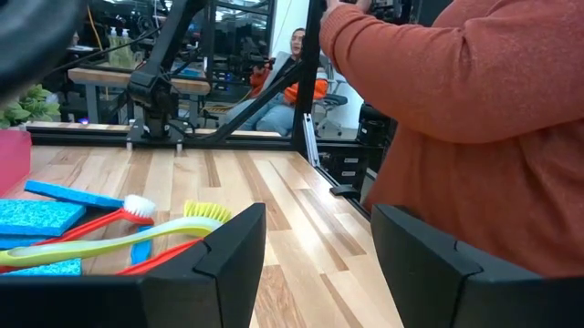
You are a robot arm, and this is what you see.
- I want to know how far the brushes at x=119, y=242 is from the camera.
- Roughly 333 millimeters.
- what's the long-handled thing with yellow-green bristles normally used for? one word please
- scrubbing
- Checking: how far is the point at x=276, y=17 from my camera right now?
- Approximately 4295 millimeters.
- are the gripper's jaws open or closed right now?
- open, nothing between them
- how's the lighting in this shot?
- it's bright enough to see the tabletop clearly, though the background has some darker areas.
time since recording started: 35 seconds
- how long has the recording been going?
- it's been going for 35 seconds.
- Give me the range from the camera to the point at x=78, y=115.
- The depth is 2471 millimeters.
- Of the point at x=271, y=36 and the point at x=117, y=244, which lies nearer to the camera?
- Going with the point at x=117, y=244.
